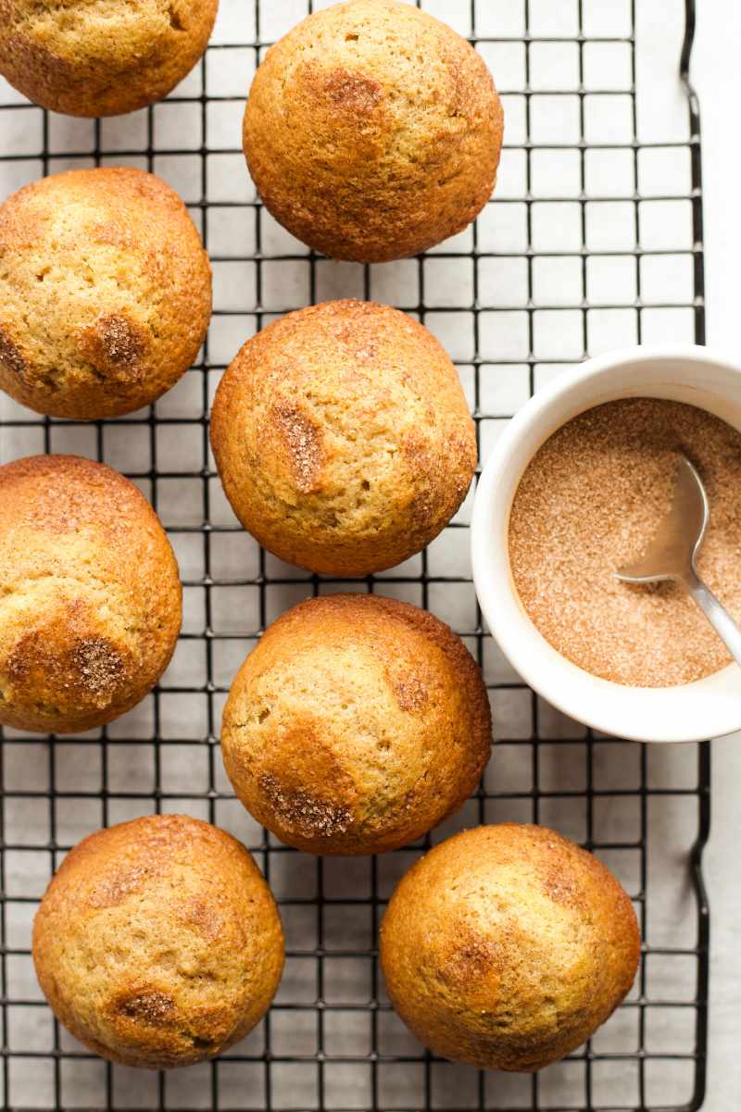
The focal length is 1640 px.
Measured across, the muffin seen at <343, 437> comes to 6.8 centimeters.
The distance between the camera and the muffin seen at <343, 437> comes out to 40.5 centimeters.
